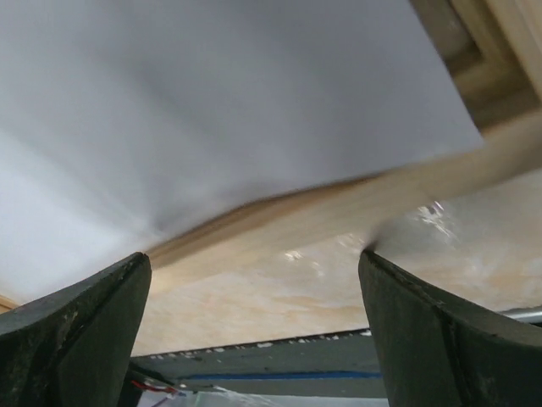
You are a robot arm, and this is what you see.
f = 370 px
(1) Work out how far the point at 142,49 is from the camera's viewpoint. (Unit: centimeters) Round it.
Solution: 9
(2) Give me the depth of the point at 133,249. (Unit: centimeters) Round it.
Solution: 19
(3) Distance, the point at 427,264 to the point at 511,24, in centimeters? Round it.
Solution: 9
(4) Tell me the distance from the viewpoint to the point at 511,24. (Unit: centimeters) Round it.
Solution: 7
